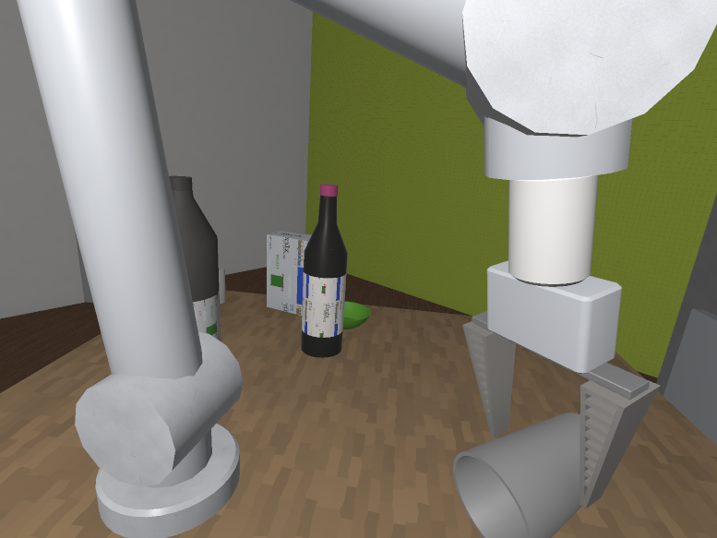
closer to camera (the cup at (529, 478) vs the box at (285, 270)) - The cup
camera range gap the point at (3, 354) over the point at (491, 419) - 181 cm
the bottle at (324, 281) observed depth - 68 cm
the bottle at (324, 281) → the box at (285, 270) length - 23 cm
